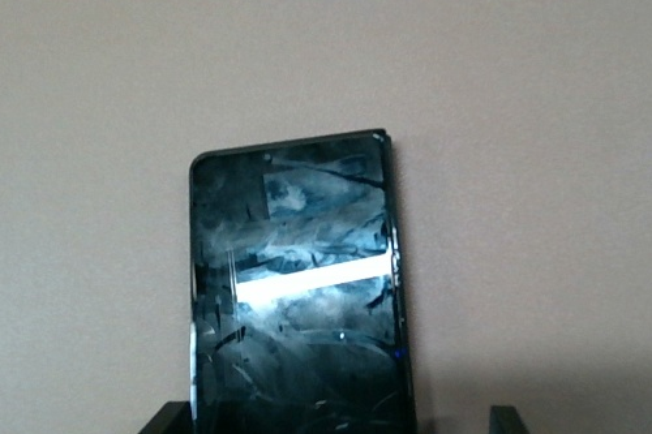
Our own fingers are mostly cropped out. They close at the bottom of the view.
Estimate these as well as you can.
Prompt: Which direction, left or right, aligns the end effector with the phone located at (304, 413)?
Options: left | right
Response: left

Prompt: Find the depth of the phone.
Options: 15.5 centimetres | 9.1 centimetres
Response: 15.5 centimetres

